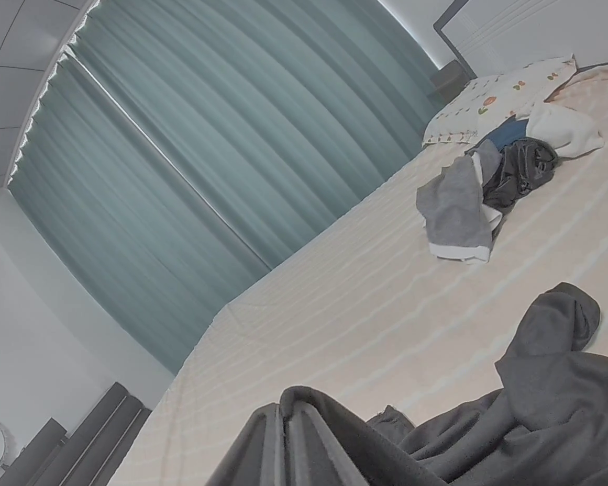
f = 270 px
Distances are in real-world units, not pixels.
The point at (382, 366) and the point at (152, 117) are 2.04 metres apart.
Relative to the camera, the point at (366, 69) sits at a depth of 1.51 metres.
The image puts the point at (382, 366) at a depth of 0.39 metres.
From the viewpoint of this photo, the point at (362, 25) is 1.42 metres away.
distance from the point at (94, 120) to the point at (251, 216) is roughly 1.49 metres
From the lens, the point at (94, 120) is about 1.67 metres away.
